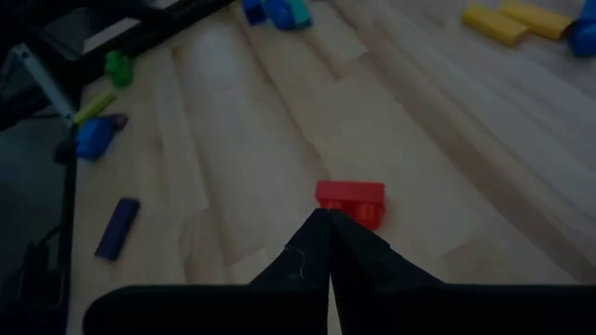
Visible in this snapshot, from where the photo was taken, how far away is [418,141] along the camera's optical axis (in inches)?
12.61

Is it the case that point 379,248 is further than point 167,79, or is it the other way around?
point 167,79

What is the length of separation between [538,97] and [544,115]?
0.078 feet

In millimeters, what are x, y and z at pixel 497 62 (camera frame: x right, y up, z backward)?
(223, 120, -341)

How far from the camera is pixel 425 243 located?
26.9cm

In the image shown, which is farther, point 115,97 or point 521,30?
point 115,97

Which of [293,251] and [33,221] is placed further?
[33,221]

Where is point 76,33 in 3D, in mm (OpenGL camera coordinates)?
(-538, 327, -724)

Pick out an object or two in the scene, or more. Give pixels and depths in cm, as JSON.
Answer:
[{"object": "red brick", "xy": [351, 201], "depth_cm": 27.6}]

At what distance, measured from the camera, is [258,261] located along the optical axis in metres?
0.307

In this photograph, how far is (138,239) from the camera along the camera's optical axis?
36.6 centimetres

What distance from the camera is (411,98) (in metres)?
0.352

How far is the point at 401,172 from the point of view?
309 millimetres

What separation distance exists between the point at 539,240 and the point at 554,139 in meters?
0.103

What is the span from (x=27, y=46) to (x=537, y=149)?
74.9 centimetres

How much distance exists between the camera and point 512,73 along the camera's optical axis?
1.077ft

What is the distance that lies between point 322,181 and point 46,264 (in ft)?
1.149

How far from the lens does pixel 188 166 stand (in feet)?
1.320
